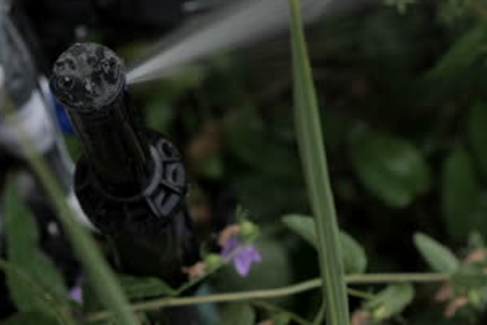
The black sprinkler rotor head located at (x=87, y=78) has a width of 2.7 cm.
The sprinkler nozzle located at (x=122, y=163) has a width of 4.3 cm.
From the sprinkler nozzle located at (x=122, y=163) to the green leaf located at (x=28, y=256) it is 13.2 cm.
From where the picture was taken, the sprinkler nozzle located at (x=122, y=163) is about 51.6 cm away.
